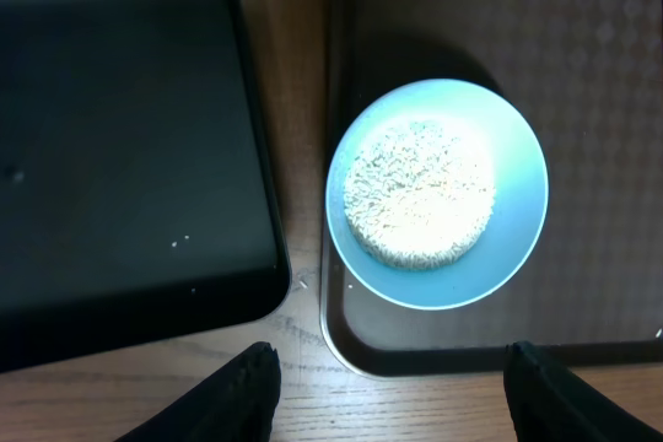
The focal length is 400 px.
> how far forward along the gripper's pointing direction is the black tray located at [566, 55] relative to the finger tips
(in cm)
20.9
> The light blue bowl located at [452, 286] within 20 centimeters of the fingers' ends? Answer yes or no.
Yes
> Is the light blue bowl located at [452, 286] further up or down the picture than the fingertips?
Up
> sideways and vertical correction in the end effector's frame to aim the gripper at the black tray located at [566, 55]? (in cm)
right by 11.6 / up by 5.6
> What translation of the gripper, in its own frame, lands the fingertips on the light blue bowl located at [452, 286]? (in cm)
right by 3.8 / down by 6.6 / forward by 12.4
